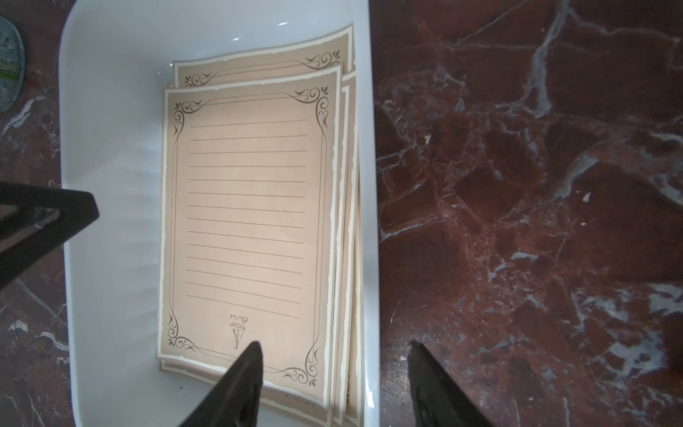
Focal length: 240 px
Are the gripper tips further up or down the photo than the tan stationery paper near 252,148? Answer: down
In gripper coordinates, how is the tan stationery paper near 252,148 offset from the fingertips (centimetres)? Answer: left by 7.5, up by 4.1, forward by 15.5
